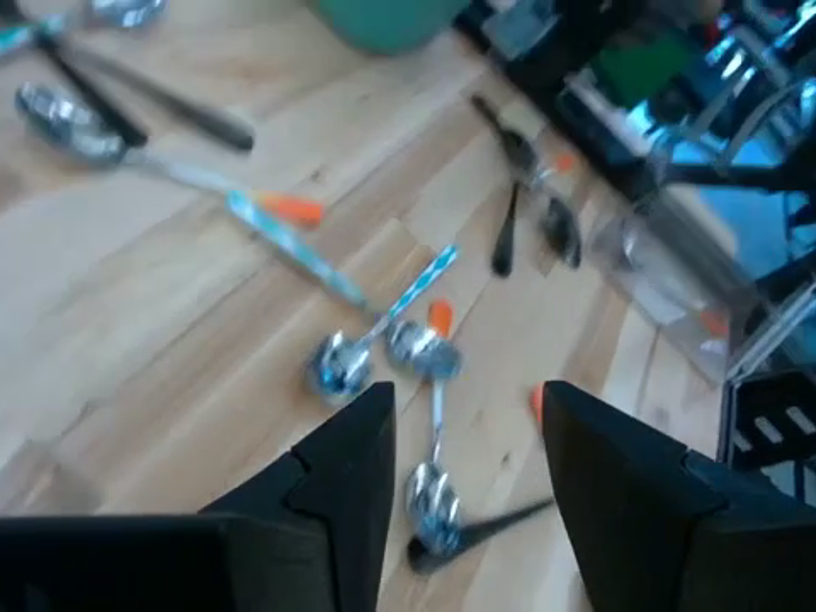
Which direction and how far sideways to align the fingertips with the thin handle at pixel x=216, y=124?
Left by 14.3 cm.

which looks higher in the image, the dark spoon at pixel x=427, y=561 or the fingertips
The fingertips.

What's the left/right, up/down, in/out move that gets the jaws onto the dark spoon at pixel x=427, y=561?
Left by 0.7 cm, down by 17.7 cm and forward by 14.1 cm.

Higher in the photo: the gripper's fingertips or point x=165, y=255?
Point x=165, y=255.

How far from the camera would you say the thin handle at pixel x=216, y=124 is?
35.5 cm.

